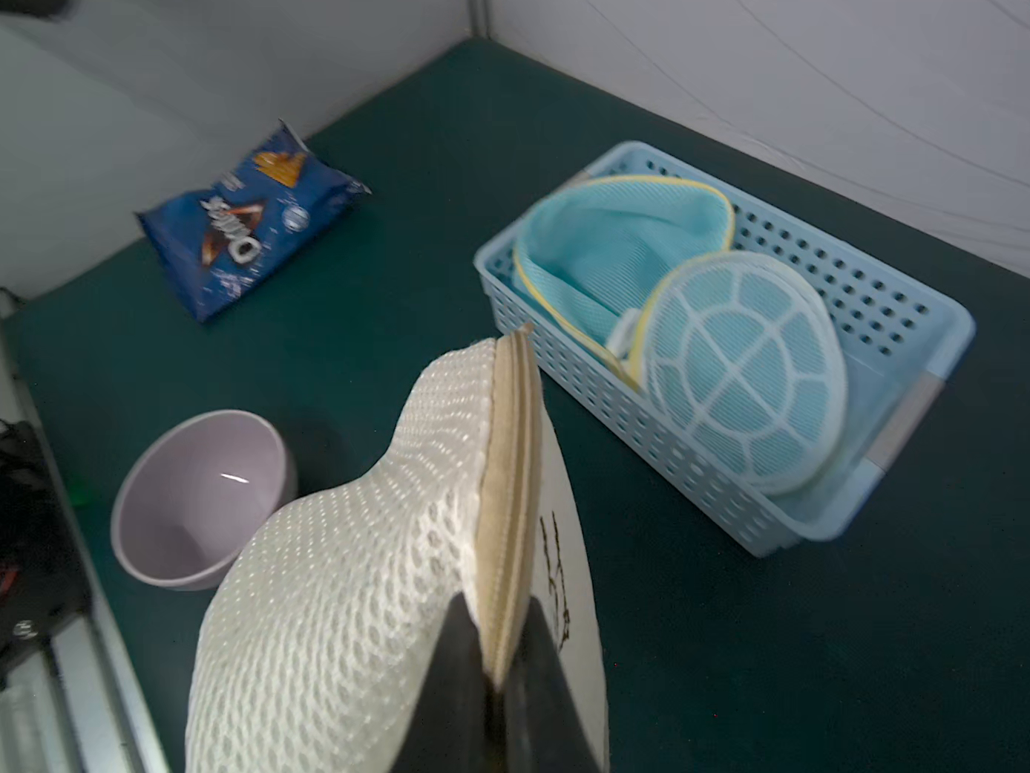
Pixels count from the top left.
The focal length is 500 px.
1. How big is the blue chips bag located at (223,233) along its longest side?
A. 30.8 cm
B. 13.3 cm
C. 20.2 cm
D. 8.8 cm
C.
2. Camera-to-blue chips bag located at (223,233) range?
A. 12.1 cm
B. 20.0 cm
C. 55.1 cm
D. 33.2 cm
C.
